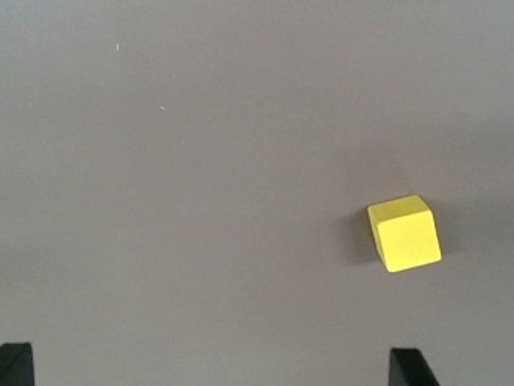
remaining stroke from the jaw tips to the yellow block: 36cm.
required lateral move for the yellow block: Right.
